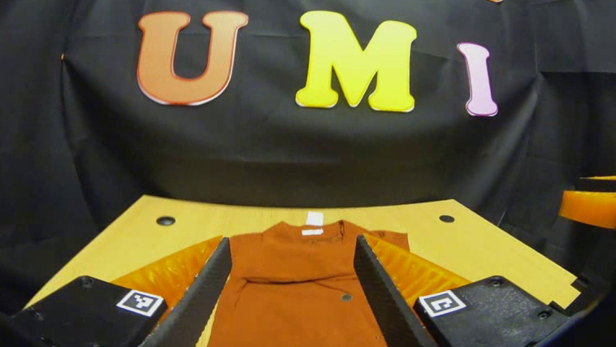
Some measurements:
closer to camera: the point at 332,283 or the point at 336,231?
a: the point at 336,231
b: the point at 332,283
b
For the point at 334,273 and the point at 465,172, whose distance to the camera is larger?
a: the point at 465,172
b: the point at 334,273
a
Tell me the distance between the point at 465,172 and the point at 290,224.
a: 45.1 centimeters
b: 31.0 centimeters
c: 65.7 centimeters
c
